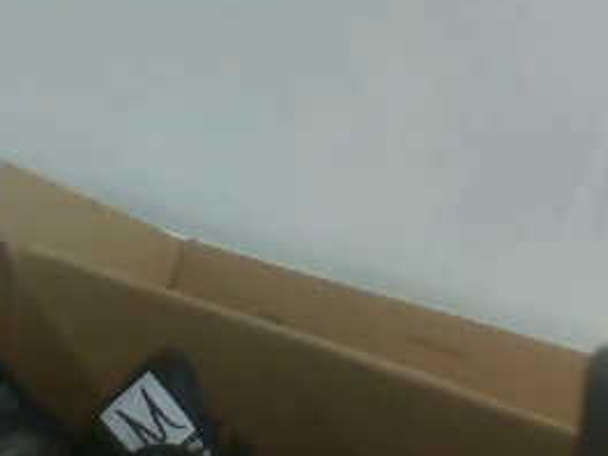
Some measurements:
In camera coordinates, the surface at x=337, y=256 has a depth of 872 millimeters.
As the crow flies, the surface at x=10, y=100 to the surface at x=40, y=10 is 76 millimeters.
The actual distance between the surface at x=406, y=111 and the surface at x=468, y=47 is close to 56 millimeters.
